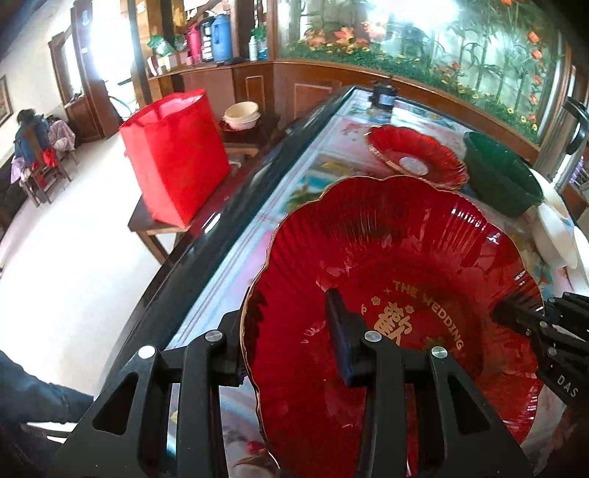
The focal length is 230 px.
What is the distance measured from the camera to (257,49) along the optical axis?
0.980 metres

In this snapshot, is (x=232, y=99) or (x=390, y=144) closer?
(x=390, y=144)

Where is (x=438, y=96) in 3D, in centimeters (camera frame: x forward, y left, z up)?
(81.8, -76.9, 75.6)

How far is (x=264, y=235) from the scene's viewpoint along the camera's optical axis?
0.663 ft

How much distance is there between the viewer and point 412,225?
0.152m

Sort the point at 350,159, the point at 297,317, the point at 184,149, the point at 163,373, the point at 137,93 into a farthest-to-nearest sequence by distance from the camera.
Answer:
the point at 137,93
the point at 184,149
the point at 350,159
the point at 297,317
the point at 163,373

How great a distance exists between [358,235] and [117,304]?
118.5 cm

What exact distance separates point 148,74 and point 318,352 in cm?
199.5

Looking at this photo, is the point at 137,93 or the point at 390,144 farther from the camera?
the point at 137,93

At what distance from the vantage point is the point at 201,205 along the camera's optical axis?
56.4cm

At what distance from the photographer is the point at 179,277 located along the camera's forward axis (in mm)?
170

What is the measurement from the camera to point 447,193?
0.141 m

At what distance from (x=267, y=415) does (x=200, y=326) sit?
0.310 ft

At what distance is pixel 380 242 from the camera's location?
5.98 inches

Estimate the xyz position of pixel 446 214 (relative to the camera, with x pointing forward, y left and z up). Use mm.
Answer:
(146, -120, 21)

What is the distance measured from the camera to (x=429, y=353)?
2.56 inches

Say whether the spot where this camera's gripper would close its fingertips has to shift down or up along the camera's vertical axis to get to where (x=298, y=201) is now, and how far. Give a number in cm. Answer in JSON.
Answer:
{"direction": "up", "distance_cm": 7.4}

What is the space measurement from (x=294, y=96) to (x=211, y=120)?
0.923m

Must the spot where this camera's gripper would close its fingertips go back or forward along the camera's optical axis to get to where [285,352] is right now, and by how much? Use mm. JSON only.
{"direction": "back", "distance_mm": 28}

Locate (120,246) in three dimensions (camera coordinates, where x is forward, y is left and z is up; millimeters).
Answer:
(1065, 1011, -32)

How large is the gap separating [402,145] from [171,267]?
34.8cm

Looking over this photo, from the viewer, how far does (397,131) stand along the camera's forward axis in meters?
0.299

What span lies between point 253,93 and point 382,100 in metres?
1.032

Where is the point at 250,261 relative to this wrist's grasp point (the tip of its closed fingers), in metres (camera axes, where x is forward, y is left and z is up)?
(0.055, 0.034, 0.018)

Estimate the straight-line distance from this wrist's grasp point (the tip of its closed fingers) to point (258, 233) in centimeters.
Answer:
8.9

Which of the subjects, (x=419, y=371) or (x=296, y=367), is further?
(x=296, y=367)

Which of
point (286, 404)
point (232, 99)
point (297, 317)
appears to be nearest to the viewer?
point (286, 404)
